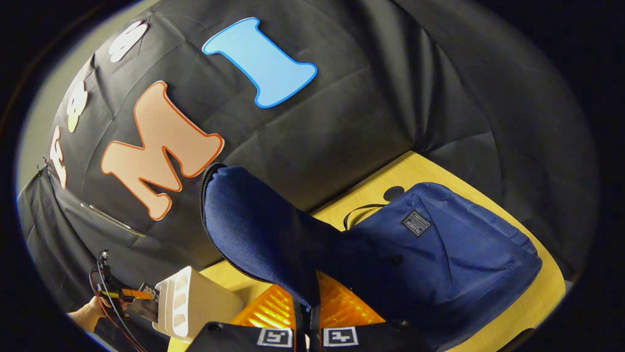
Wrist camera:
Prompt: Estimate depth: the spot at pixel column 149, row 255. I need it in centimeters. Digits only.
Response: 50.2

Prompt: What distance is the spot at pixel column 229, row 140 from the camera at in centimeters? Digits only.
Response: 41.7

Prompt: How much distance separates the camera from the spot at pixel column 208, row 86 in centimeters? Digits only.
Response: 36.3

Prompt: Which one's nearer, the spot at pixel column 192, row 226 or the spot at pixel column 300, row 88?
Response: spot at pixel column 300, row 88

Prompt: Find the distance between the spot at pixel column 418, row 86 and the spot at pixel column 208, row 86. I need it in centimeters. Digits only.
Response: 52.2

